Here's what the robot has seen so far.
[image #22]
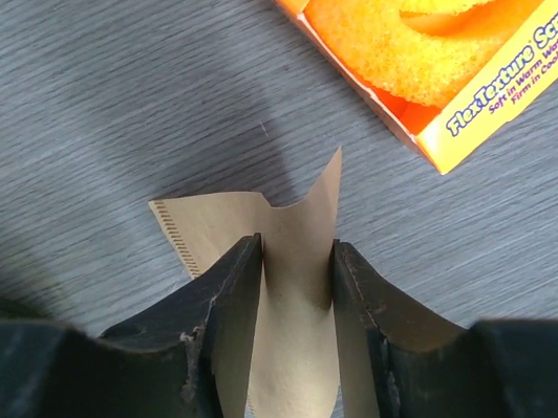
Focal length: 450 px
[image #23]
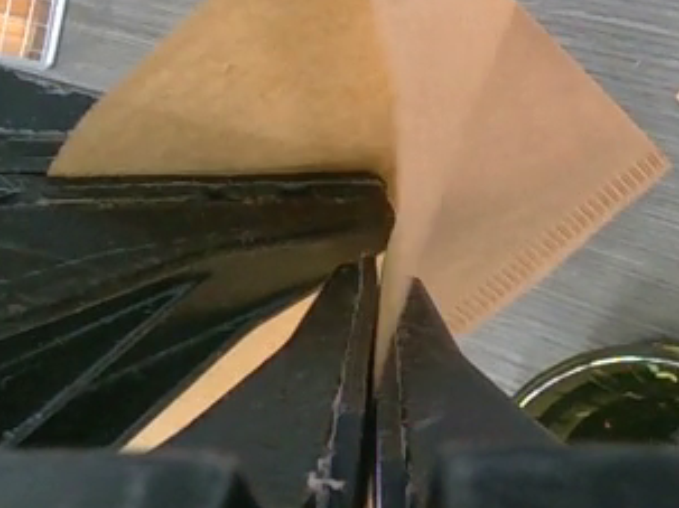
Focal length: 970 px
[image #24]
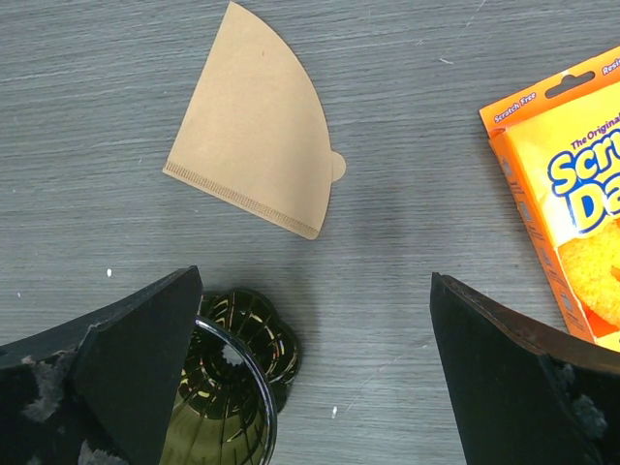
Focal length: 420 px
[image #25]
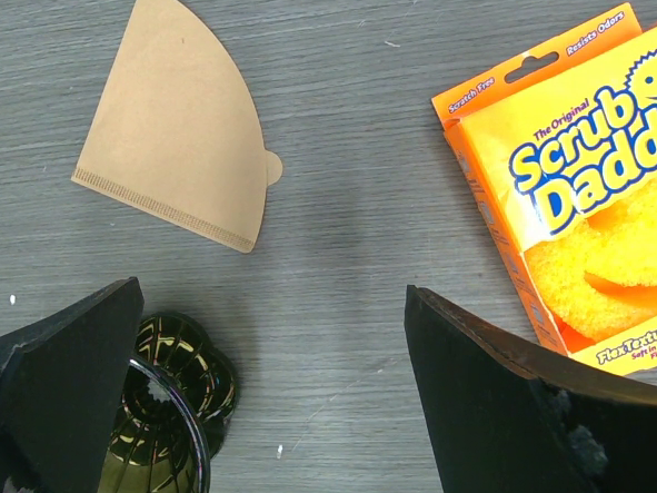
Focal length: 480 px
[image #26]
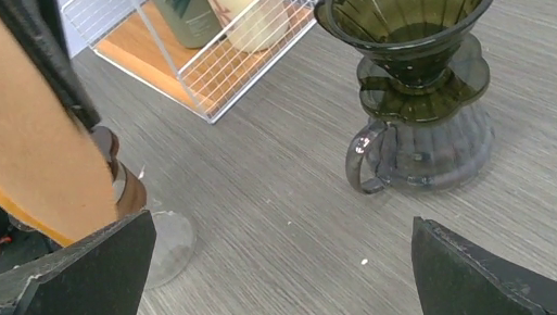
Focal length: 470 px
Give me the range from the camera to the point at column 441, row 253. 11.9 centimeters
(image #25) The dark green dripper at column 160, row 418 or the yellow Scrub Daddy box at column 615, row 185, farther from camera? the dark green dripper
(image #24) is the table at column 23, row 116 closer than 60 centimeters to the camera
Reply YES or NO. YES
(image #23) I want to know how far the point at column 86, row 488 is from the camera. 3.5 centimeters
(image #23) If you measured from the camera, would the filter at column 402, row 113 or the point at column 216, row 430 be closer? the point at column 216, row 430
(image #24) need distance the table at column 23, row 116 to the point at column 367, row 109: 24.9 centimeters
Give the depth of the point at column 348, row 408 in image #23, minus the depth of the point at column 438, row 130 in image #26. -23.9 centimeters
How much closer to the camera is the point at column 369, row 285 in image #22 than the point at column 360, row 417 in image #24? 17.4 centimeters
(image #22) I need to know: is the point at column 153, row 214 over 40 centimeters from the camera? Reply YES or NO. NO
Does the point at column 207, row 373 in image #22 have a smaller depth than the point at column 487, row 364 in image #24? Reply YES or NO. YES
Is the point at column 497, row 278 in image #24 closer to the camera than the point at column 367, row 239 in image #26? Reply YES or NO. YES
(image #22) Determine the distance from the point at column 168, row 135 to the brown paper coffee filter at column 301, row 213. 6.4 centimeters
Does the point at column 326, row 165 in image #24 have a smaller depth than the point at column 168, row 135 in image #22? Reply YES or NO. NO
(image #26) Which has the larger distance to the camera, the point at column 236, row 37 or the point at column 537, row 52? the point at column 236, row 37
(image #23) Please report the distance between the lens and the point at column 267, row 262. 13.6 centimeters
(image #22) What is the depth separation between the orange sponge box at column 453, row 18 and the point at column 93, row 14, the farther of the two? 3.1 centimeters
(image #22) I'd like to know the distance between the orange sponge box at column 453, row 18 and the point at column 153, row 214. 13.0 centimeters
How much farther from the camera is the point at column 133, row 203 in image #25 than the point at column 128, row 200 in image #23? 14.3 centimeters
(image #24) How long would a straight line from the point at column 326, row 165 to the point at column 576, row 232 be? 14.3 centimeters
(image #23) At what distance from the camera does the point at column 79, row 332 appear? 12.7 centimeters
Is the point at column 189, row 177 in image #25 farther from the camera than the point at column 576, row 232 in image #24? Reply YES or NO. YES
